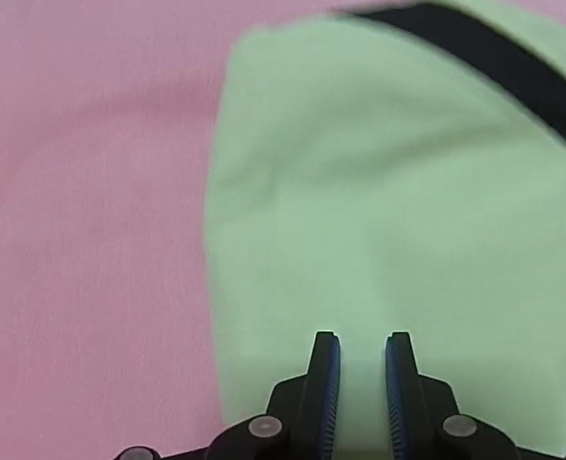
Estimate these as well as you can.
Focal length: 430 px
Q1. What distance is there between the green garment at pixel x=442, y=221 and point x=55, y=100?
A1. That's roughly 8.5 inches.

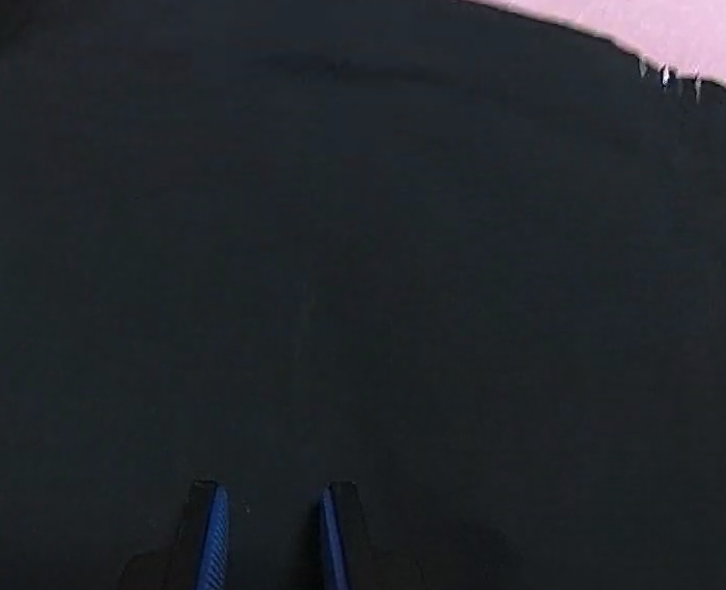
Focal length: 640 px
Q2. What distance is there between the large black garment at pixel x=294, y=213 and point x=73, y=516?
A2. That's roughly 3.7 inches.

